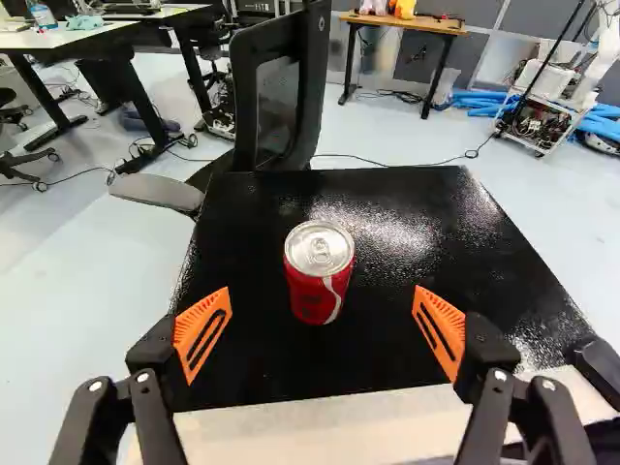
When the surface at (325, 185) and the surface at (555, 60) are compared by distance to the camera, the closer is the surface at (325, 185).
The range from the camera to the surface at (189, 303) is 0.26 meters.
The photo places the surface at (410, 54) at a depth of 2.39 meters.
